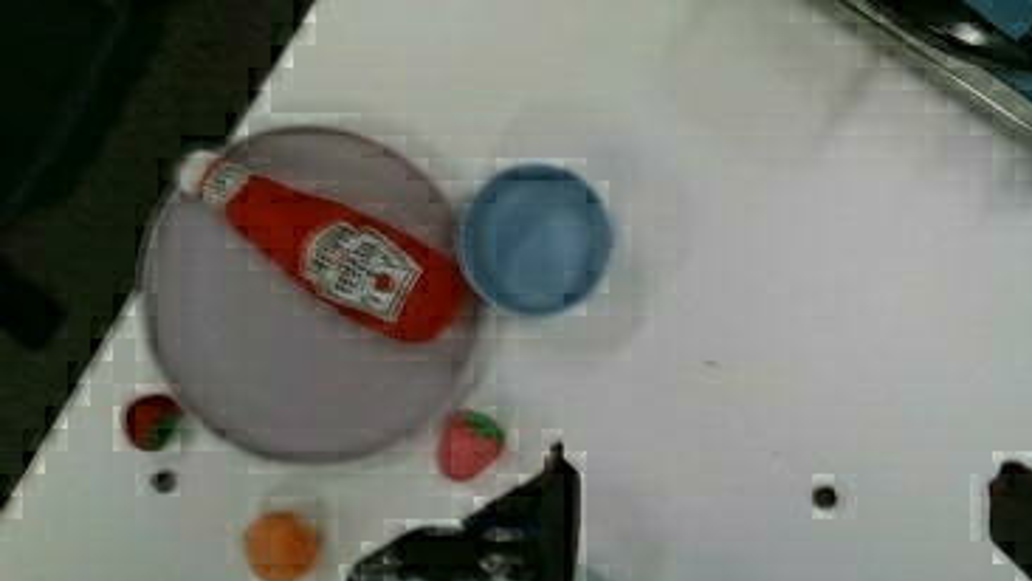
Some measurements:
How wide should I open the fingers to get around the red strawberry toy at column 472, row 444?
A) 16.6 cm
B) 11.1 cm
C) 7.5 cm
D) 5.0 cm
D
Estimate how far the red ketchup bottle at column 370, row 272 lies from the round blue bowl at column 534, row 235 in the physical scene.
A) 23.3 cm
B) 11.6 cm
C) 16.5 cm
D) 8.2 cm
B
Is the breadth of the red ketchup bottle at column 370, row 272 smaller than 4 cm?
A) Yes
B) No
B
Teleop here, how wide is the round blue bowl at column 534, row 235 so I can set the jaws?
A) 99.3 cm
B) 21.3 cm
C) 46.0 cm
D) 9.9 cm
D
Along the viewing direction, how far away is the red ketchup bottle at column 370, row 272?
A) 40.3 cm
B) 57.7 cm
B
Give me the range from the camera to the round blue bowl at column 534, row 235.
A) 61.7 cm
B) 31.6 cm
A
